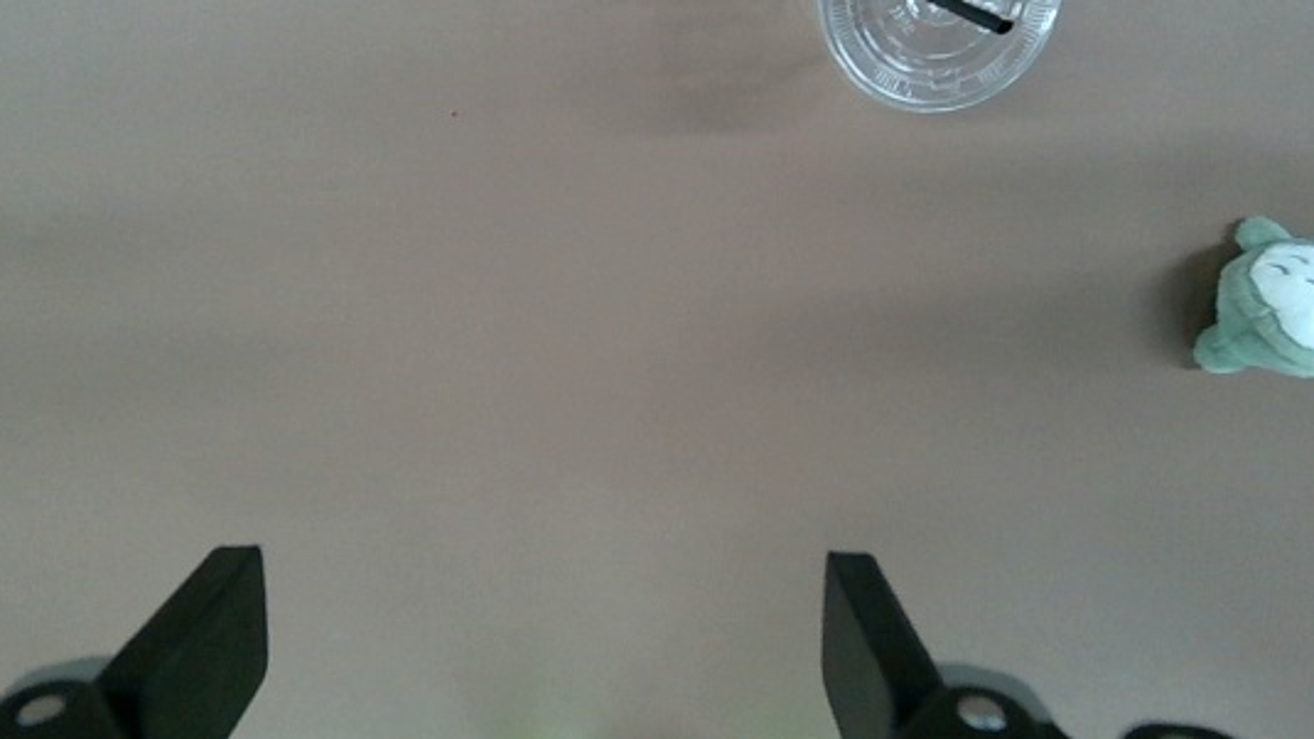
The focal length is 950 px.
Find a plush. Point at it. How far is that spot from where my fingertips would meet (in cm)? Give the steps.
Where the fingertips would meet: pixel (555, 575), depth ≈ 16.4 cm
Plush: pixel (1307, 305), depth ≈ 50.6 cm
Ahead = object depth − fingertip depth = 50.6 − 16.4 = 34.2 cm
Right of the fingertips ≈ 38.2 cm
Down from the fingertips ≈ -1.9 cm
Straight-line distance = √(ahead² + right² + down²) = √(34.2² + 38.2² + (-1.9)²) = 51.3 cm
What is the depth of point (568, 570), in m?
0.626
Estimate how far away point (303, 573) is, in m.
0.629
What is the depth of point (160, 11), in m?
0.526
